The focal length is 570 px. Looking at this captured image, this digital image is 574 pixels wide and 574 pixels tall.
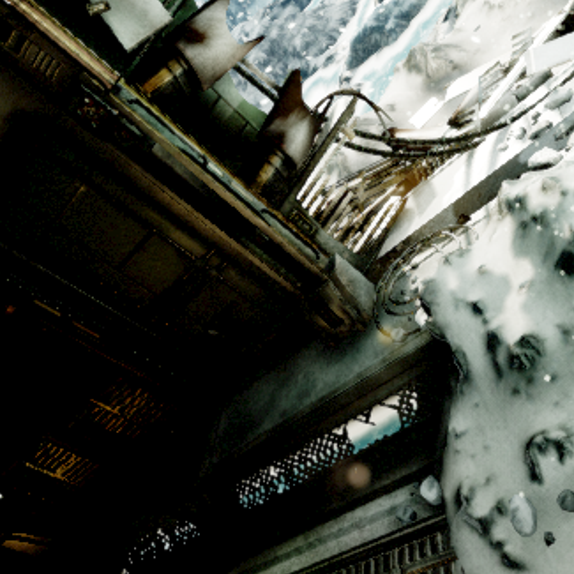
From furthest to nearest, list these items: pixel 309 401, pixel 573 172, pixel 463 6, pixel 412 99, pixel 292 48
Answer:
pixel 292 48 → pixel 463 6 → pixel 412 99 → pixel 309 401 → pixel 573 172

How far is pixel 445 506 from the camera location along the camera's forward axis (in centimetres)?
299

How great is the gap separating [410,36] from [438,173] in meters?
8.08

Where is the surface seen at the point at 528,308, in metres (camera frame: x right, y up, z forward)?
(1.29, -0.11, 2.88)

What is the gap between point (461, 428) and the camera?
3.03 m

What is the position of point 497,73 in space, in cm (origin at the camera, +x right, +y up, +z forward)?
(179, 174, 493)

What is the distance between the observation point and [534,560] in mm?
2361

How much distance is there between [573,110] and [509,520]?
2.66 m

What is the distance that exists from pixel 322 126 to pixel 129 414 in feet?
11.0

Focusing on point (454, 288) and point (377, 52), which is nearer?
point (454, 288)

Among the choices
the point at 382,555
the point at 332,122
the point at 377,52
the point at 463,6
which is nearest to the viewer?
the point at 382,555

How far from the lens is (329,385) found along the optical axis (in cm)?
401

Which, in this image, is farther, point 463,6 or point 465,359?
point 463,6

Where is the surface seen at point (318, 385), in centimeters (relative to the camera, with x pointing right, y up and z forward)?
(25, -75, 413)

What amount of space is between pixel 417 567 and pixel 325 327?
73.3 inches

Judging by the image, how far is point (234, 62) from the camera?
4212 millimetres

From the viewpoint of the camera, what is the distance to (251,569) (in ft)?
13.7

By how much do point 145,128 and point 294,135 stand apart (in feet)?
3.45

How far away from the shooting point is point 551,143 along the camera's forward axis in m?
3.65

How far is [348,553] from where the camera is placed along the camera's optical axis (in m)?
3.40

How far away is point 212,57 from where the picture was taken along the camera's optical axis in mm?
4016

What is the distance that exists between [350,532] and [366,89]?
9901mm

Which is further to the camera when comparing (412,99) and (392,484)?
(412,99)
